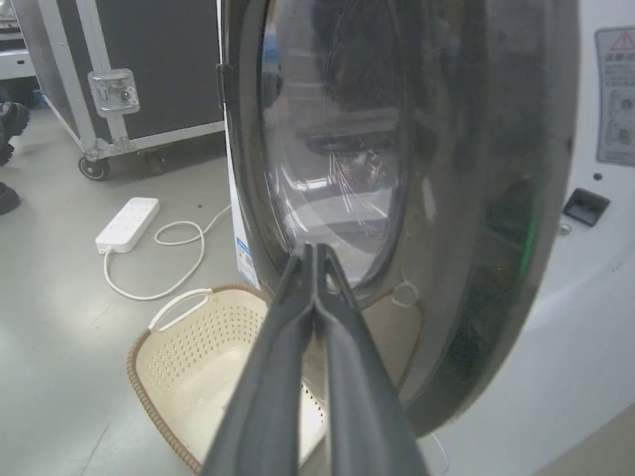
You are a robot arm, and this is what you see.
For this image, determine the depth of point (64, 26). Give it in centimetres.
76.4 centimetres, roughly.
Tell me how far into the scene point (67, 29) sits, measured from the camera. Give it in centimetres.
Depth: 77.0 centimetres.
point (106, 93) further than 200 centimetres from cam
no
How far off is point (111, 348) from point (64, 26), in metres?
0.810 metres or so.
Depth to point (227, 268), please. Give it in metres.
About 0.824 metres from the camera.
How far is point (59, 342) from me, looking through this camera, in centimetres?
It's about 62.5 centimetres away.
